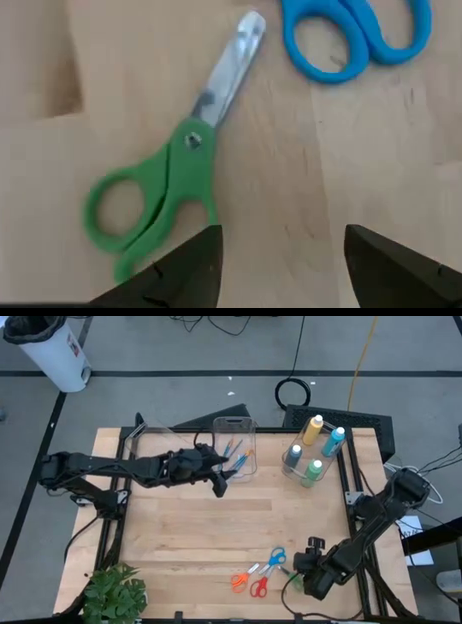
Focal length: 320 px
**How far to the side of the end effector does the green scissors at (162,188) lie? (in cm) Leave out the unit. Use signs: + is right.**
-4.7

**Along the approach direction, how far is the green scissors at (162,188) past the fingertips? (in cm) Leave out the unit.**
2.7

